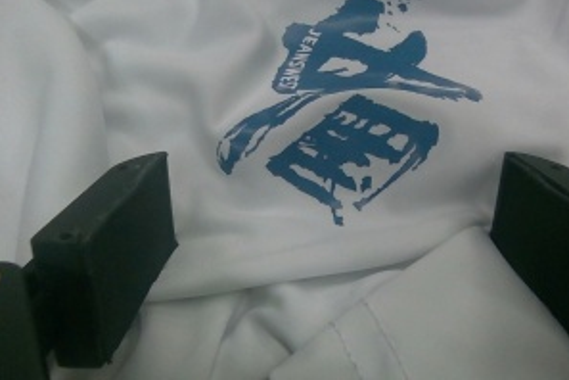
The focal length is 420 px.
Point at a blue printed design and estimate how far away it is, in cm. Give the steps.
Location: (364, 131)
Edges: (327, 115), (385, 189)
Span in the image = √((385 - 327)² + (189 - 115)²) = 94 px
Physical span ≈ 2.4 cm
Distance = focal length · physical span / span in the image = 420 · 2.4 / 94 = 10.7 cm
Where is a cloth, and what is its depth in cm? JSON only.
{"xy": [340, 56], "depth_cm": 12.6}
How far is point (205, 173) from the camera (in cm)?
10.3
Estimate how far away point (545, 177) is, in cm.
7.9
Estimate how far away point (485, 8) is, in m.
0.13
